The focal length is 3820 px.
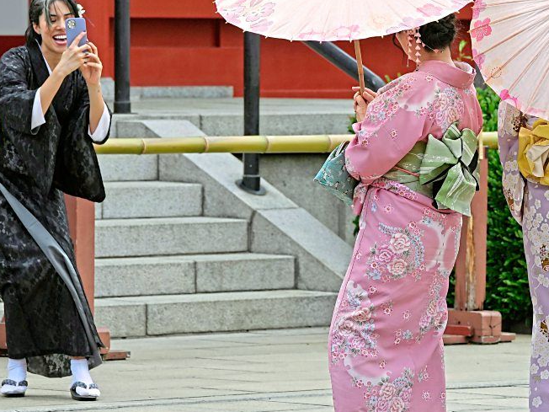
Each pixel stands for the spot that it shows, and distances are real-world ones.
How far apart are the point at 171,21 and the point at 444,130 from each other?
16072 millimetres

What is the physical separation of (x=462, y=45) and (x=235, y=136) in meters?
1.46

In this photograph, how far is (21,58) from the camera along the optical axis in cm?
1549

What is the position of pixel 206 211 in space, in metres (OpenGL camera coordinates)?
(-0.38, -0.03, -21.48)

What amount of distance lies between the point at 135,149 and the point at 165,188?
256 centimetres

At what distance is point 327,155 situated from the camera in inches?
872

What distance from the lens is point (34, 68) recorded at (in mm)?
15523

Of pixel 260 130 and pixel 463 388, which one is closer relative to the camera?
pixel 463 388

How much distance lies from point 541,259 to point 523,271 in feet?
26.1

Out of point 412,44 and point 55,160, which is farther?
point 55,160

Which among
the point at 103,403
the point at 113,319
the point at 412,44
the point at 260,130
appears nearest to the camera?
the point at 412,44

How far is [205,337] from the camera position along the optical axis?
19.4 meters

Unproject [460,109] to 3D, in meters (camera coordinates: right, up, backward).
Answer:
(0.57, 0.30, -11.64)

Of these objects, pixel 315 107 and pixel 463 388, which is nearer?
pixel 463 388

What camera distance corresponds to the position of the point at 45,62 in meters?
15.5

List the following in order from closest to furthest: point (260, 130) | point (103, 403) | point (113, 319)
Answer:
point (103, 403) < point (113, 319) < point (260, 130)

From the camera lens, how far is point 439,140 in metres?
11.5

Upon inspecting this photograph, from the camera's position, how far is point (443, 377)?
38.0 feet

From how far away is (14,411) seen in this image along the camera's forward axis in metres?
14.3

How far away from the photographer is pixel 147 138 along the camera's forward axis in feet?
66.0

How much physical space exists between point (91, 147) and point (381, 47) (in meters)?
13.4

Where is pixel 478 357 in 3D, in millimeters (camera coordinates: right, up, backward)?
(968, -718, -18106)

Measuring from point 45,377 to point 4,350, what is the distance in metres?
1.19
